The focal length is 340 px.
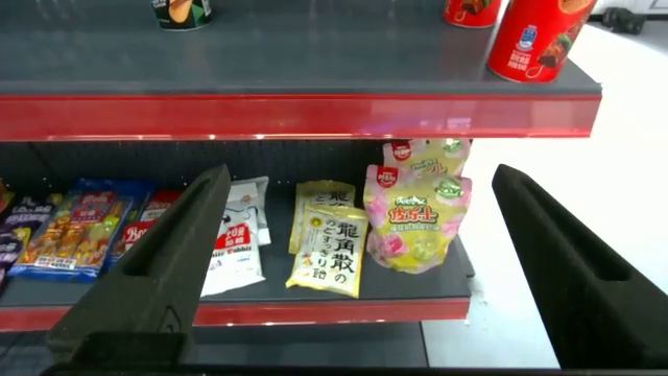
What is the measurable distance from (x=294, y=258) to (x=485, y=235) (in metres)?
0.943

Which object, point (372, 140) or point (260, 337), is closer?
point (372, 140)

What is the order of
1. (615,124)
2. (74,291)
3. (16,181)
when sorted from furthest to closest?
1. (615,124)
2. (16,181)
3. (74,291)

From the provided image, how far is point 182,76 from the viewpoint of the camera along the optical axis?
1.048ft

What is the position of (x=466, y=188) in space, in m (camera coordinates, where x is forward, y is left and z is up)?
(0.556, -0.210, 0.001)

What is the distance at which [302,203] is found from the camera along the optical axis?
2.458 ft

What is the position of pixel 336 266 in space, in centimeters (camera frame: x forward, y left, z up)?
(64.3, -0.2, -14.5)

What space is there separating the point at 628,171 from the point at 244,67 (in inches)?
77.91

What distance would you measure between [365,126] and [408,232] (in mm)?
335

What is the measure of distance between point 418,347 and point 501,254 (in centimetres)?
54.6

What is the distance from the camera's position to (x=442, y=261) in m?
0.674

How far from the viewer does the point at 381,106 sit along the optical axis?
1.008ft

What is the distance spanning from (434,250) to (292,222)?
0.288 metres

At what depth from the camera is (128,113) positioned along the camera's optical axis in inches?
11.92

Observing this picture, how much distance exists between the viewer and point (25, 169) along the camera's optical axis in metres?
0.769

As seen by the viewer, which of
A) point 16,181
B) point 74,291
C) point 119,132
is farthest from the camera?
point 16,181

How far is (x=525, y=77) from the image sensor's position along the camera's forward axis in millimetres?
318

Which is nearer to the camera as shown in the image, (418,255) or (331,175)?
(418,255)

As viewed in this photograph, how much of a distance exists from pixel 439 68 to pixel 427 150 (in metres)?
0.296

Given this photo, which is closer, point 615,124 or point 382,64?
point 382,64

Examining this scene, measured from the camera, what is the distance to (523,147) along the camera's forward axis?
170.7 centimetres

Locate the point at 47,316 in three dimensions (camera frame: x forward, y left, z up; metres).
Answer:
(0.608, 0.510, -0.225)

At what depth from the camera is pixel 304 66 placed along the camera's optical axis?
34.0 cm
